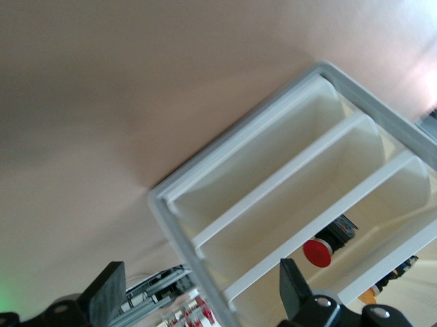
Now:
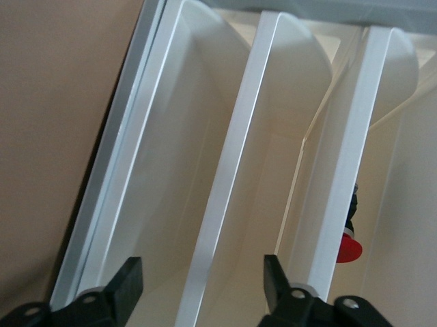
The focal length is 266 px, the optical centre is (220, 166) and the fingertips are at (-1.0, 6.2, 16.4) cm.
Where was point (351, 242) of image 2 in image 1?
[326, 253]
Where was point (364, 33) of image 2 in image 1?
[403, 150]
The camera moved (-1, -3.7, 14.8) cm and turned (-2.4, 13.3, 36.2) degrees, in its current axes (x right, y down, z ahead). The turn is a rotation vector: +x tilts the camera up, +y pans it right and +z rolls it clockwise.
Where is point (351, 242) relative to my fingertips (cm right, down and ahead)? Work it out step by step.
In image 1: (326, 253)
Lens distortion: small
Corrected for the turn = (326, 253) rotated by (2.4, -13.3, -36.2) degrees = (287, 181)
Parallax in x = 287 − 351 = -64 px
Pixels from centre = 287 − 220 = 67 px
Depth = (focal length × move right − pixels from centre × move ahead) / parallax = (266 × (-1) − 67 × 14.8) / (-64) = (-266 − 991.6) / (-64) = -1257.6 / (-64) = 19.6 cm
Right of the camera = (x − centre x) × depth / focal length = (351 − 220) × 19.6 / 266 = 9.7 cm
Down from the camera = (y − centre y) × depth / focal length = (242 − 166) × 19.6 / 266 = 5.6 cm
From the fingertips = (right, down, depth) − fingertips = (9.7, 5.6, 19.6) − (-1.0, 6.2, 16.4) = (10.7, -0.6, 3.2) cm
If I closed now, would that point be between the fingertips? no
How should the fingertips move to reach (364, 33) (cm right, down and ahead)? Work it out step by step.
In image 1: (403, 150)
Lens distortion: small
Corrected for the turn = (403, 150) rotated by (2.4, -13.3, -36.2) degrees = (286, 64)
Parallax in x = 286 − 364 = -78 px
Pixels from centre = 286 − 220 = 66 px
Depth = (focal length × move right − pixels from centre × move ahead) / parallax = (266 × (-1) − 66 × 14.8) / (-78) = (-266 − 976.8) / (-78) = -1242.8 / (-78) = 15.9 cm
Right of the camera ≈ 8.8 cm
Down from the camera ≈ -8.1 cm
From the fingertips = (right, down, depth) − fingertips = (8.8, -8.1, 15.9) − (-1.0, 6.2, 16.4) = (9.8, -14.3, -0.5) cm
If I closed now, would that point be between the fingertips? no
